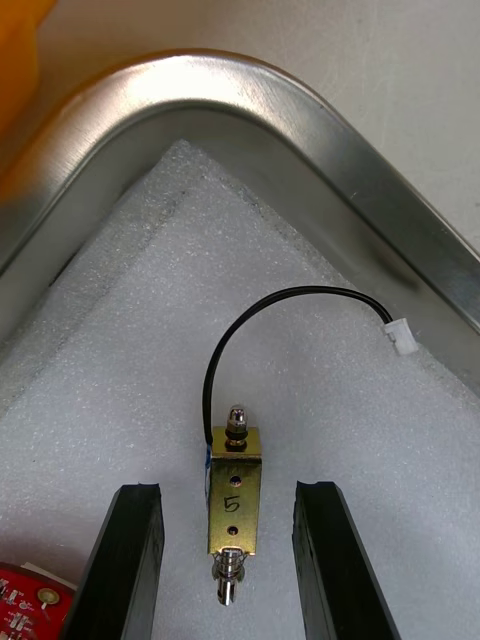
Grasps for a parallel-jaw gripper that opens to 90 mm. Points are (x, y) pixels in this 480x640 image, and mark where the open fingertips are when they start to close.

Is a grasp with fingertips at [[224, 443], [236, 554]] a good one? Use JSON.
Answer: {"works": false, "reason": "too_narrow"}

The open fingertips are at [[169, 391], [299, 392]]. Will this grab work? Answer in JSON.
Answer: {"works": false, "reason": "slips"}

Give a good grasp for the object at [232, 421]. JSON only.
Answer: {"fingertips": [[168, 500], [292, 500]]}

